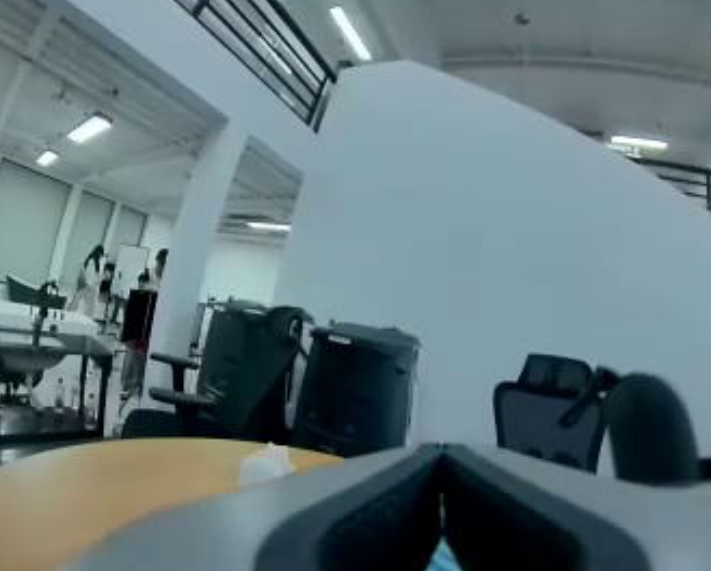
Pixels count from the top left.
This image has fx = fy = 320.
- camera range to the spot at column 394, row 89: 9 ft
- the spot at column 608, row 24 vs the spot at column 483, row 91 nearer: the spot at column 483, row 91
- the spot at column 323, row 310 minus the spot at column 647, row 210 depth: 3 ft
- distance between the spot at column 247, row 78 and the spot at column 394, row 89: 4 ft
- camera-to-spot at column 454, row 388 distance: 7 ft
